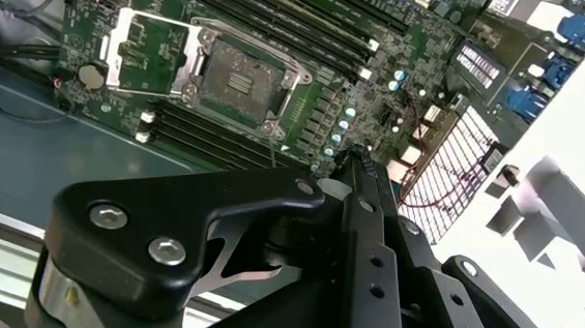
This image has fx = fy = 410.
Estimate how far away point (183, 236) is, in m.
0.079
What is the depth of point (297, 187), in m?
0.112
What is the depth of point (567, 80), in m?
0.183
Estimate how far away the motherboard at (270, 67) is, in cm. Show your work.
Physical size: about 32.1 cm
Edge pixels: (57, 67), (446, 67)
Apparent size = 446 - 57 = 389 px
Depth = focal length * physical size / apparent size = 410 * 32.1 / 389 = 33.8 cm
